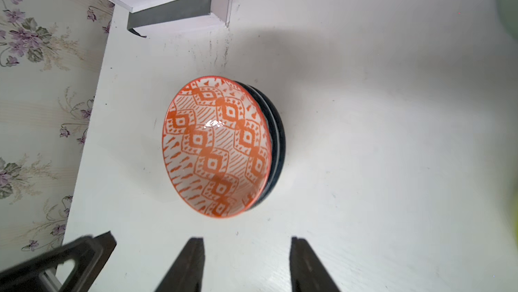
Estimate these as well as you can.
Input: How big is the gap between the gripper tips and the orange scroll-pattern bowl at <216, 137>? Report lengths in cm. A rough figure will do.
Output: 16 centimetres
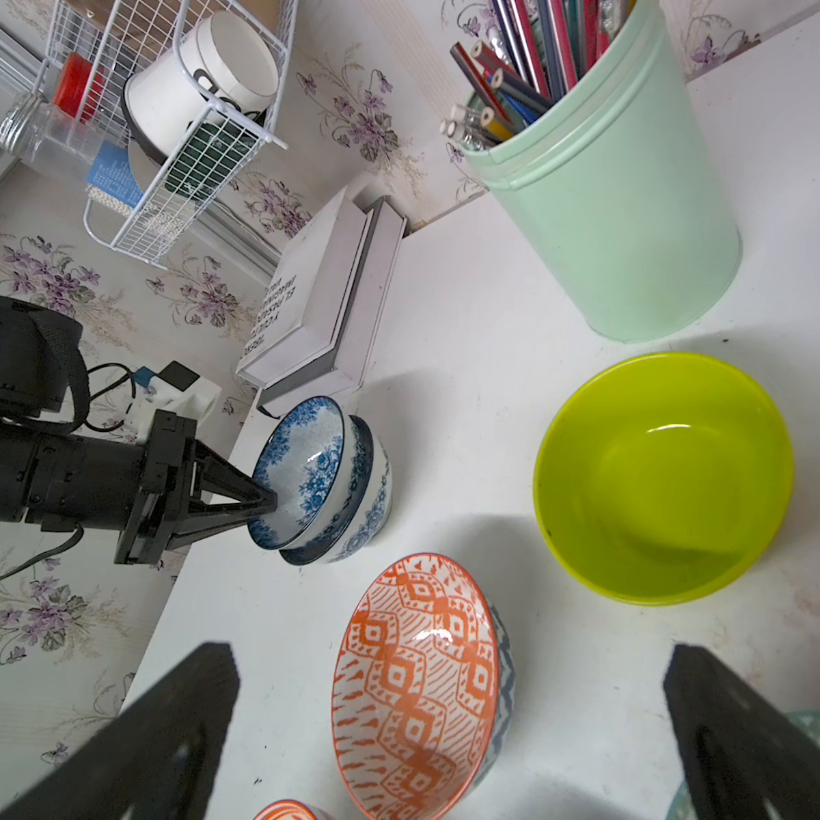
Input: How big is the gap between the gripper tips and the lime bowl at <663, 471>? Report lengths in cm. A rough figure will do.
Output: 19 centimetres
